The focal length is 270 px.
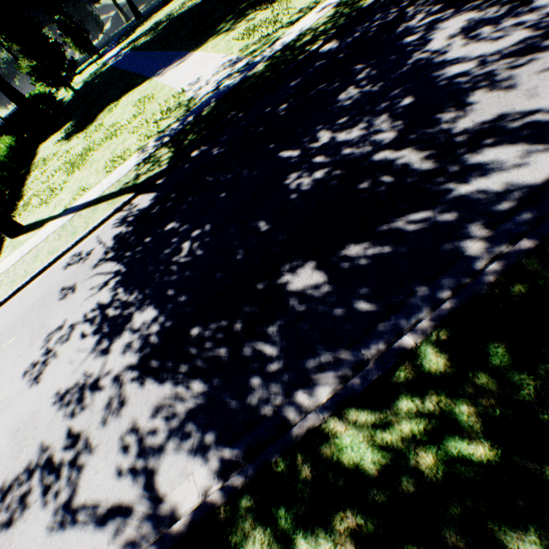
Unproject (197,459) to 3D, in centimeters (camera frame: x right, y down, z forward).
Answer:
(-102, 245, 363)

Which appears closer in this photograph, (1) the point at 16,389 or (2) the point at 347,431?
(2) the point at 347,431

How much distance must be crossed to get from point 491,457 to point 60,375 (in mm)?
7277

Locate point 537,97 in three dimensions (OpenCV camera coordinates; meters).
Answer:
(4.22, -2.84, 4.40)

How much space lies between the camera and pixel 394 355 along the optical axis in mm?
3186

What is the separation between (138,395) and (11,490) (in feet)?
9.04

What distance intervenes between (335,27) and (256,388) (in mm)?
11739

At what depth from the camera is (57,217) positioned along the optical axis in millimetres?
11234

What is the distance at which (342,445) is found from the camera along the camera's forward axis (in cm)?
293

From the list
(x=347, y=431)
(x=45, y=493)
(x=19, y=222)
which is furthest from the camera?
(x=19, y=222)

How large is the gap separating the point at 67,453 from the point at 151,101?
16874 mm

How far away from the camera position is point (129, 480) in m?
3.88

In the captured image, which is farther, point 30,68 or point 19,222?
point 30,68

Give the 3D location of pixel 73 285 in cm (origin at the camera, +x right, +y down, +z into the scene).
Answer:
(-566, 30, 773)

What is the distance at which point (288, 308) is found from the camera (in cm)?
427

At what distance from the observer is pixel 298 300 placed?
14.0 ft

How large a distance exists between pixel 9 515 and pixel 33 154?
28756mm

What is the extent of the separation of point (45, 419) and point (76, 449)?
131 centimetres

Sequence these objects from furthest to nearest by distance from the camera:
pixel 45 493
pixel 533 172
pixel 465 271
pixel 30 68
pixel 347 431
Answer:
1. pixel 30 68
2. pixel 45 493
3. pixel 533 172
4. pixel 465 271
5. pixel 347 431

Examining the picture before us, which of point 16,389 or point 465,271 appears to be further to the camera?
point 16,389

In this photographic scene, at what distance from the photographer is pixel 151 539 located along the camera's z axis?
335cm

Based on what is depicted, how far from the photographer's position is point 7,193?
722 inches

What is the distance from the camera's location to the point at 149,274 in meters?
6.39
